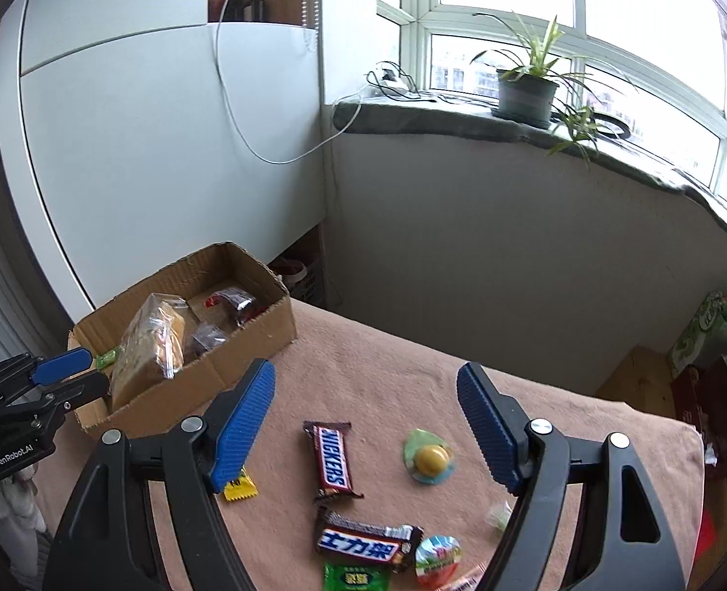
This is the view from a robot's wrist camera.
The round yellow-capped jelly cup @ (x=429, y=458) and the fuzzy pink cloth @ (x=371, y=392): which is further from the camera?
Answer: The fuzzy pink cloth.
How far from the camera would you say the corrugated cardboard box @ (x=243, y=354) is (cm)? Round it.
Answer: 27 centimetres.
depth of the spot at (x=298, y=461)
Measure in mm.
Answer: 221 millimetres.
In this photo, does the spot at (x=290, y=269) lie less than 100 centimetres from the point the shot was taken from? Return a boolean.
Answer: True
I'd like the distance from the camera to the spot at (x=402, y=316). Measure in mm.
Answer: 896 millimetres.
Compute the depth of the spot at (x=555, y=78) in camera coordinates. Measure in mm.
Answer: 396 millimetres.
